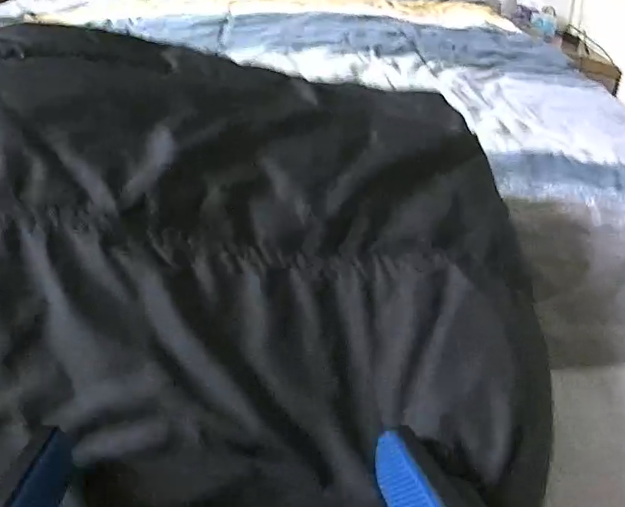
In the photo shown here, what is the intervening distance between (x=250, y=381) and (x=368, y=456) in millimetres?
38

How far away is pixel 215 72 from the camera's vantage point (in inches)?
9.97

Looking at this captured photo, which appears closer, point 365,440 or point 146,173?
point 365,440

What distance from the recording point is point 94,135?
0.554 feet

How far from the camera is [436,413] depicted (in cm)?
12.4

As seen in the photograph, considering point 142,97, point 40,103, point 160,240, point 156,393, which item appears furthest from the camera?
point 142,97

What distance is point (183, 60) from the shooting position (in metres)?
0.263

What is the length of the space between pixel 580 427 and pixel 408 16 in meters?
0.978

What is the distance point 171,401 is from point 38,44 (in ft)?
0.770

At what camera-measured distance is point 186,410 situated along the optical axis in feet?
0.372

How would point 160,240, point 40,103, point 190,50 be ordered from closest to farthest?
point 160,240 → point 40,103 → point 190,50

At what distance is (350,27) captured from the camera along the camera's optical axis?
2.641 ft

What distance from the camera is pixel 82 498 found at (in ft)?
0.306

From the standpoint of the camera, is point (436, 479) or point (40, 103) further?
point (40, 103)

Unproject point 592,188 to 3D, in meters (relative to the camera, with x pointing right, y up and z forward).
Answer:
(0.287, 0.072, 0.415)

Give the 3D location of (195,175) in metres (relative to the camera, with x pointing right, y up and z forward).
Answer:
(-0.043, 0.030, 0.172)

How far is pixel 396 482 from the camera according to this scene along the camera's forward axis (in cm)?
9.8

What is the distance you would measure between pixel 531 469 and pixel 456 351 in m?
0.044

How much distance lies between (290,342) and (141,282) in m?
0.048

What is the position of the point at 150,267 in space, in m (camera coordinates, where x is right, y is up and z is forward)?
(-0.049, -0.004, 0.138)

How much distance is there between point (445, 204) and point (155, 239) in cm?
12.0

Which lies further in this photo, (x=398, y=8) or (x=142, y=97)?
(x=398, y=8)

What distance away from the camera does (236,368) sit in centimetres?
12.4
